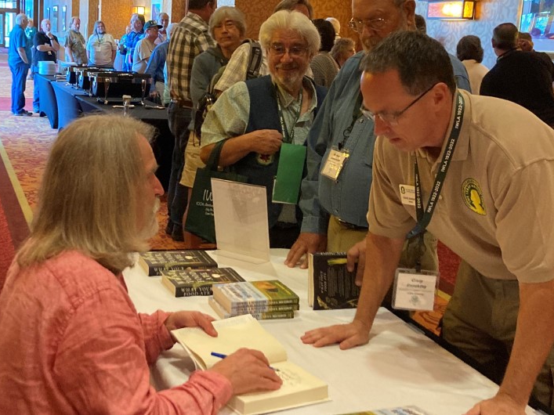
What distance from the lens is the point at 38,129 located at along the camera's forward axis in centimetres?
1083

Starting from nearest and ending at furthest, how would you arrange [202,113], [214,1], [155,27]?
[202,113] < [214,1] < [155,27]

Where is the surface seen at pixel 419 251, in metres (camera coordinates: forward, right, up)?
(2.04, 0.43, -0.13)

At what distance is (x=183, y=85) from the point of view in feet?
15.3

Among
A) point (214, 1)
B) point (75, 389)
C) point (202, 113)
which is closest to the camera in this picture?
point (75, 389)

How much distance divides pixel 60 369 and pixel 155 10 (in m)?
13.8

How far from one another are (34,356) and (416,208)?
0.90 meters

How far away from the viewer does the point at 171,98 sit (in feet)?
15.9

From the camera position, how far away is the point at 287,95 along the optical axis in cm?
257

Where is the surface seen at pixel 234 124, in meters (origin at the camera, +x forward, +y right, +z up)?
(2.53, -0.16, 0.31)

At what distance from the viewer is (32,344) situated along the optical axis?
1.11 m

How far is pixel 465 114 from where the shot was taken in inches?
55.2

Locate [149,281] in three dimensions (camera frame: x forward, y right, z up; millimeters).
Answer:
(2008, -376, -218)

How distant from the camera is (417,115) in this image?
1387 mm

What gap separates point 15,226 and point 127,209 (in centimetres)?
437

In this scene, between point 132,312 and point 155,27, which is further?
point 155,27

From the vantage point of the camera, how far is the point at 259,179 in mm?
2570

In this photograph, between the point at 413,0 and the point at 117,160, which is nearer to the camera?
the point at 117,160

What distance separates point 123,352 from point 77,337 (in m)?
0.08

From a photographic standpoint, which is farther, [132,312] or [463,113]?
[463,113]

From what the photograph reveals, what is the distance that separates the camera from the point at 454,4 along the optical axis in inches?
294

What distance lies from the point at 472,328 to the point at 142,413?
3.39 feet

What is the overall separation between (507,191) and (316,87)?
4.79 ft
